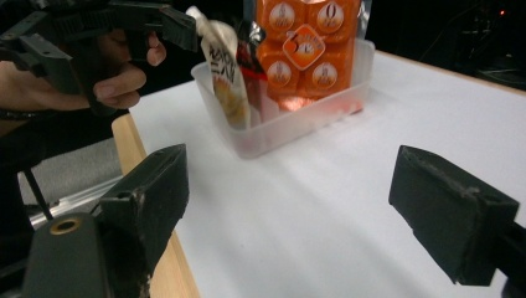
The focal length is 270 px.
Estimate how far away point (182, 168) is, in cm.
8.6
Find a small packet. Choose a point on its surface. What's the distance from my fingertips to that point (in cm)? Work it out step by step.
Where the fingertips would meet: pixel (283, 164), depth ≈ 11.2 cm
Small packet: pixel (216, 31), depth ≈ 28.3 cm
Forward = object depth − fingertip depth = 28.3 − 11.2 = 17.1 cm
Right of the fingertips ≈ -5.7 cm
Down from the fingertips ≈ -12.9 cm
Total distance = √(forward² + right² + down²) = √(17.1² + (-5.7)² + (-12.9)²) = 22.2 cm
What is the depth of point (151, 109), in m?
0.502
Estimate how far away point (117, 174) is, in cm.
138.5
